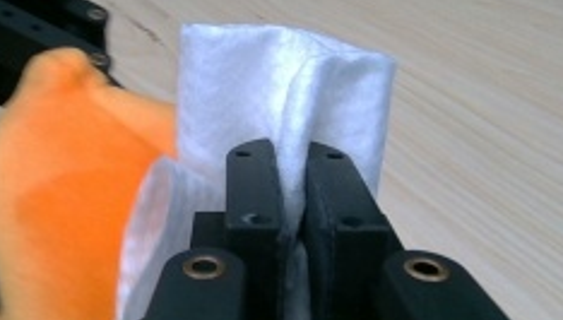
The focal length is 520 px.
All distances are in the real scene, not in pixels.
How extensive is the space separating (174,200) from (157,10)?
365 mm

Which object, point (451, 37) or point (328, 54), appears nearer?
point (328, 54)

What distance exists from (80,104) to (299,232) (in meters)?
0.06

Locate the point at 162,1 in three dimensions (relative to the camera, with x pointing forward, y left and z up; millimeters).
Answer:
(439, 103, 137)

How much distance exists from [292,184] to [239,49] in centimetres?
2.9

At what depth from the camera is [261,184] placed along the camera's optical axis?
0.286 ft

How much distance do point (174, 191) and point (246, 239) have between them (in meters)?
0.03

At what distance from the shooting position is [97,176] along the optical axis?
0.11 metres

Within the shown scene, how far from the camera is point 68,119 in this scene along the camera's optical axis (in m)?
0.12

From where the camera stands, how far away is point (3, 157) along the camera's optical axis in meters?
0.11

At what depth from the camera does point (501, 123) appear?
319 mm

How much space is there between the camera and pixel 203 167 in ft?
0.36

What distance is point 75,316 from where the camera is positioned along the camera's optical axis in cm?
10.2

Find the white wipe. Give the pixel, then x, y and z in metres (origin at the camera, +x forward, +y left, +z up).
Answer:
(287, 97), at (0.107, -0.001, 0.013)

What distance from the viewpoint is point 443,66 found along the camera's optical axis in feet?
1.19

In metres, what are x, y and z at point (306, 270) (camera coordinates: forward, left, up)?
(0.092, -0.004, -0.019)

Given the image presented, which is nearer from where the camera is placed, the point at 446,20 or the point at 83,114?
the point at 83,114

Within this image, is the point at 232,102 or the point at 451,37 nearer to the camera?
the point at 232,102
